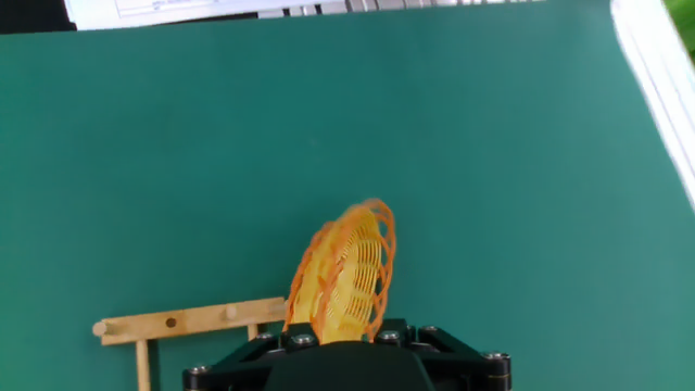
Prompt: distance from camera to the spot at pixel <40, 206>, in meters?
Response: 0.445m

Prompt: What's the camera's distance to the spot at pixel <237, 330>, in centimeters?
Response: 47.1cm

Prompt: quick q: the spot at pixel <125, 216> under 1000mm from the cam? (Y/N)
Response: Y

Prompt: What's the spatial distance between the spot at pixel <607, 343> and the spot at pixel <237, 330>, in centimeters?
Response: 43.5cm

